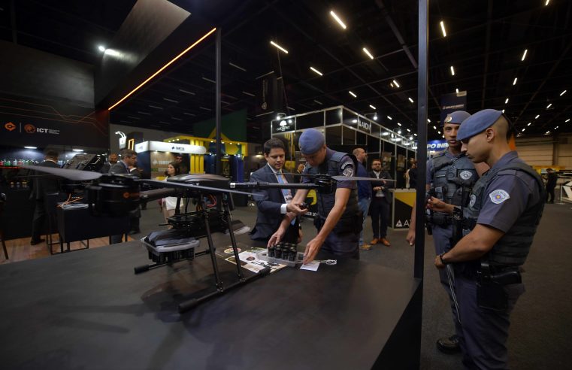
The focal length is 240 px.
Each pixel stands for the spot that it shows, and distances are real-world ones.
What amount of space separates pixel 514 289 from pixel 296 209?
3.45ft

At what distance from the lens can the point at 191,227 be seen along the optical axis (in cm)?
96

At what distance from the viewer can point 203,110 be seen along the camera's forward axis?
46.7ft

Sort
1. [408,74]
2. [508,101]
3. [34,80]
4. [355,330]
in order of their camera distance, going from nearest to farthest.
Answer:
1. [355,330]
2. [34,80]
3. [408,74]
4. [508,101]

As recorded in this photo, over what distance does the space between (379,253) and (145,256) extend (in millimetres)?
3492

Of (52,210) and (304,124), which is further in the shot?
(304,124)

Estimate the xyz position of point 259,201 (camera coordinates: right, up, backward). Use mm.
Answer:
(-195, -125, -1798)

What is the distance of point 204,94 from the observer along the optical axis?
37.4ft

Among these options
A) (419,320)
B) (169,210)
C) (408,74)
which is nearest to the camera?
(419,320)

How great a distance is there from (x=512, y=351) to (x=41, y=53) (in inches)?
390

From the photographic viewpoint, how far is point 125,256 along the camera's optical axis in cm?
134

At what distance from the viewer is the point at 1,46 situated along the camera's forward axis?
5516 millimetres

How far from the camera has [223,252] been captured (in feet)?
4.68

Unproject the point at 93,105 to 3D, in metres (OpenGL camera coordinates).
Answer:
(-5.59, 2.30, -7.06)

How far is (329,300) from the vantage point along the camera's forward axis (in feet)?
2.91

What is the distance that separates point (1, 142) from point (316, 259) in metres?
8.10

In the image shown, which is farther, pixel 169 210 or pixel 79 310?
pixel 169 210

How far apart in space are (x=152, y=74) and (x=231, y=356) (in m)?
5.37

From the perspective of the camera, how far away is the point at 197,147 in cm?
1003

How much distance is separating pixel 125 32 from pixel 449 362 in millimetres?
6888

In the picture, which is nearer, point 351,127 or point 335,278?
point 335,278

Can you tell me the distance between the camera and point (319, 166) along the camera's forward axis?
65.3 inches

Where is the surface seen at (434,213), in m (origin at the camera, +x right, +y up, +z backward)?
(0.99, -0.19, -1.62)
